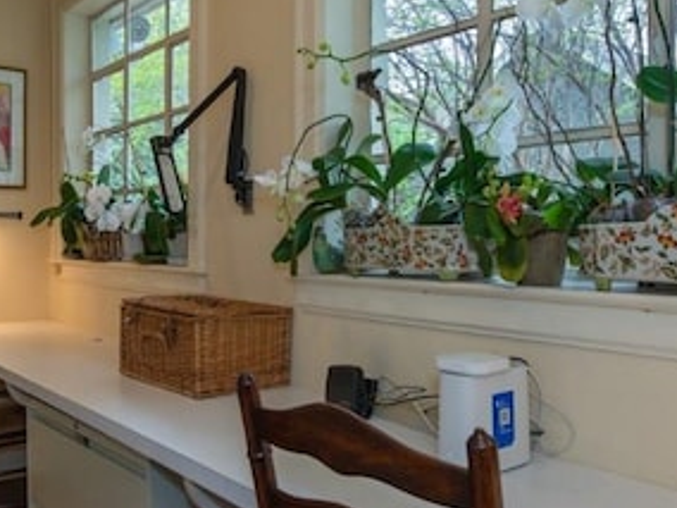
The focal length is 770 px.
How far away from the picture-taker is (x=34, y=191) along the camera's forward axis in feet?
12.5

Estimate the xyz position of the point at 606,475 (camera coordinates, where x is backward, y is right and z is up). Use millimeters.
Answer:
(-1483, 494, -413)

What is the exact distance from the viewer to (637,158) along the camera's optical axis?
5.37 feet

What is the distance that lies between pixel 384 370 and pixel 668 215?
814 mm

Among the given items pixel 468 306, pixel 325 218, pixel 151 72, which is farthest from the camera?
pixel 151 72

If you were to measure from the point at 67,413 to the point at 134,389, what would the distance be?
190mm

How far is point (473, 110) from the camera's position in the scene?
65.7 inches

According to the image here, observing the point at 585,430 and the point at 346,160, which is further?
the point at 346,160

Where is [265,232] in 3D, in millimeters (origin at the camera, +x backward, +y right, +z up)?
(-2393, -233, 67)

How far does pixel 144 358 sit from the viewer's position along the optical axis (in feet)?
7.35

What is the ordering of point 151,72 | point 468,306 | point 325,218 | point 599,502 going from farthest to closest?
1. point 151,72
2. point 325,218
3. point 468,306
4. point 599,502

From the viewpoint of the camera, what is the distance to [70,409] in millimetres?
1979

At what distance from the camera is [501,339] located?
169 centimetres

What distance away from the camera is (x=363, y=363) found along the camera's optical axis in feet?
6.67

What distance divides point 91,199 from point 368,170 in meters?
1.48

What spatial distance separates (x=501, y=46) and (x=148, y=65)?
1.83m

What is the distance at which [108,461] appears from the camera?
190 centimetres

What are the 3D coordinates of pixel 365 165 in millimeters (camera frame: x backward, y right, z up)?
(-1938, 63, 221)

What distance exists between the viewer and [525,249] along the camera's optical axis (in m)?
1.61

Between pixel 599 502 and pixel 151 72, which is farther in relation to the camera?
pixel 151 72

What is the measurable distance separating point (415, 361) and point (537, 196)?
51 cm

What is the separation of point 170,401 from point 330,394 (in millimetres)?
427

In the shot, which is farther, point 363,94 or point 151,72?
point 151,72
